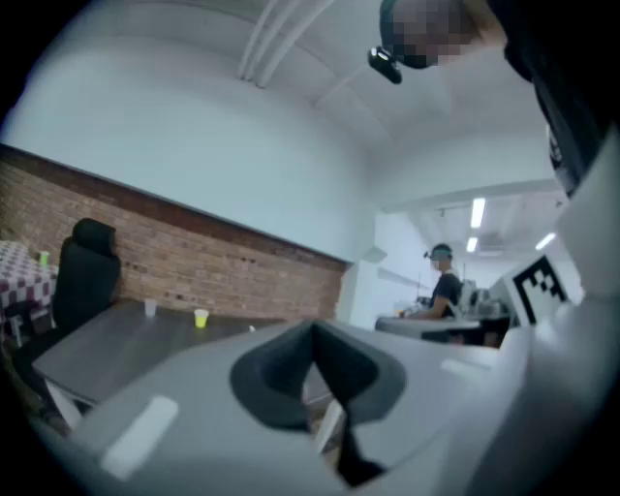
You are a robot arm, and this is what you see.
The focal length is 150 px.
1. depth from camera for the yellow cup at column 201, row 318
Its depth is about 0.64 m.
2. Say which is nearer to the lens: point column 434, row 222 or point column 341, row 128.
Point column 341, row 128 is in front.
3. Depth to point column 355, row 285, please.
Roughly 1.49 m.
4. In terms of distance from the camera, by what margin does point column 330, row 201 exceed point column 283, row 198?
Close to 0.30 m.
5. Give me the range from the camera to point column 300, row 242.
Estimated at 1.14 m.
6. how far apart point column 283, row 198 and the yellow cup at column 201, row 318
0.95 m or so.
7. how far away is point column 402, row 152 from the camera in this shot
1.49 m.
